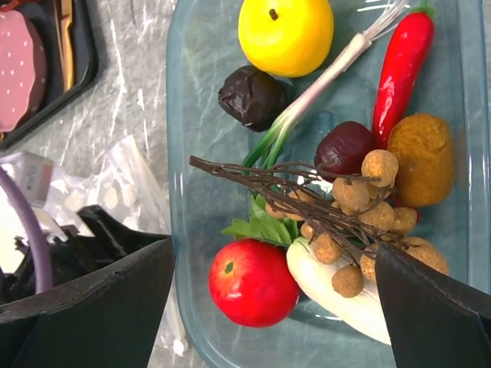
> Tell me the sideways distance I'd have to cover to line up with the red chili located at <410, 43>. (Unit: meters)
Something like 0.098 meters to the right.
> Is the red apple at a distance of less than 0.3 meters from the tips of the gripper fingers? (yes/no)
Yes.
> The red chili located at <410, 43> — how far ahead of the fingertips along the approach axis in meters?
0.182 meters ahead.
